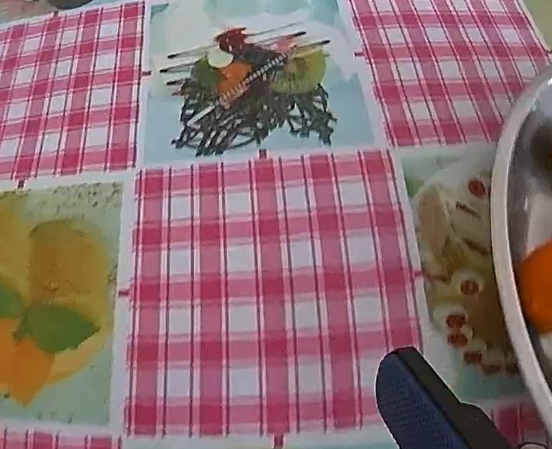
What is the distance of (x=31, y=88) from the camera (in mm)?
262

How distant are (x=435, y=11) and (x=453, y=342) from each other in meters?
0.197

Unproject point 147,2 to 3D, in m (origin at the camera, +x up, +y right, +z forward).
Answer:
(0.141, -0.077, 0.287)

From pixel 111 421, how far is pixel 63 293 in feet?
0.207

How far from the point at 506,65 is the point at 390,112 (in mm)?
87

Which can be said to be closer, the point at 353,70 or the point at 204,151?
the point at 204,151

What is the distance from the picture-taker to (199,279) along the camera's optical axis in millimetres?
214

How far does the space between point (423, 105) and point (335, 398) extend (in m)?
0.153

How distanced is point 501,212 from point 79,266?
18.5 centimetres

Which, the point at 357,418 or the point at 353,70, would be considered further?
the point at 353,70

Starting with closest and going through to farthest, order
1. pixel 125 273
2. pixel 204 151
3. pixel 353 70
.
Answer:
1. pixel 125 273
2. pixel 204 151
3. pixel 353 70

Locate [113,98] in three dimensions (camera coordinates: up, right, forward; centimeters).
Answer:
(6.9, -8.7, 25.6)

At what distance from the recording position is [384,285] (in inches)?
8.36

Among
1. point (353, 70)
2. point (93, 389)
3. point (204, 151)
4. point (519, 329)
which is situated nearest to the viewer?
point (519, 329)

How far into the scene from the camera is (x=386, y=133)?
0.803ft

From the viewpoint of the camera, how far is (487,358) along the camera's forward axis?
0.198 meters

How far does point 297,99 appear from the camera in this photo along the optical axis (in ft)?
0.837

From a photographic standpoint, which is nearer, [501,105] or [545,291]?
[545,291]

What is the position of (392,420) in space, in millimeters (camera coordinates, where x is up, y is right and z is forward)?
(-44, 28, 107)

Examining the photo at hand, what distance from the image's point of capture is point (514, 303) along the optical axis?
0.174 meters

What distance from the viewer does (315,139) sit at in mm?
243

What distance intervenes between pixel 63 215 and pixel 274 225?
10.2 centimetres

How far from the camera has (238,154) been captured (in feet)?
0.787
